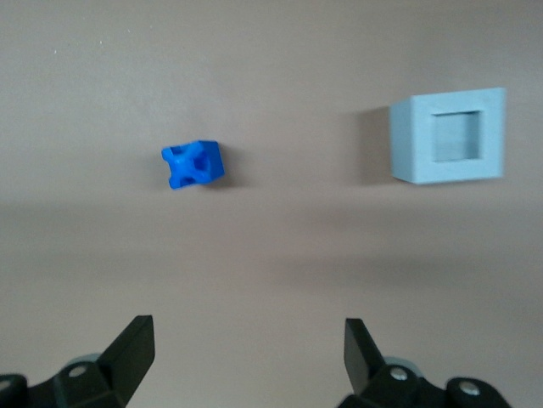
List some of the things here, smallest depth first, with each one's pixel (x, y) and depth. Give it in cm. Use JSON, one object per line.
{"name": "light blue box", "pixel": [459, 136], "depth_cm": 34.8}
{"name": "blue cube", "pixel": [198, 161], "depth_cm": 35.2}

